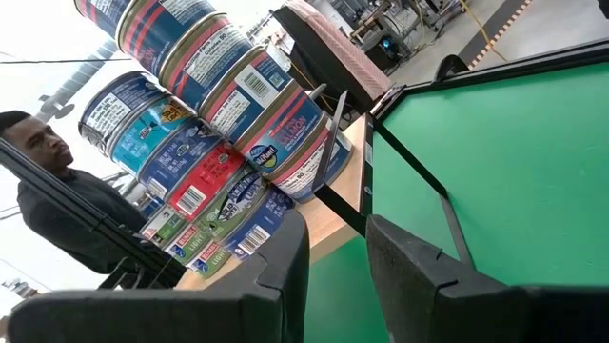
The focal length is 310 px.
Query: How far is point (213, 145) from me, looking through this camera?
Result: 28 cm
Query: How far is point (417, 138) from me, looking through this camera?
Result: 56 cm
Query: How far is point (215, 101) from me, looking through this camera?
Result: 25 cm
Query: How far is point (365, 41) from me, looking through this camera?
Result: 534 cm
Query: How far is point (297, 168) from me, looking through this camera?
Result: 26 cm
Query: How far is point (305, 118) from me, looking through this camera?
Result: 26 cm
